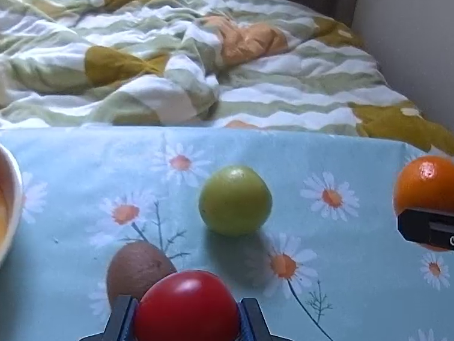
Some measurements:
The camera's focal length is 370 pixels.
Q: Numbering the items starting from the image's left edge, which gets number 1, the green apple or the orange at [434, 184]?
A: the green apple
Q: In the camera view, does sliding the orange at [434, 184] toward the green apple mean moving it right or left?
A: left
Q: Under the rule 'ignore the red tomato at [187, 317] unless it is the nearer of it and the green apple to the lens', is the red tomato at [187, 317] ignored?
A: no
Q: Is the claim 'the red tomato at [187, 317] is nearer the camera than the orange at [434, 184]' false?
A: no
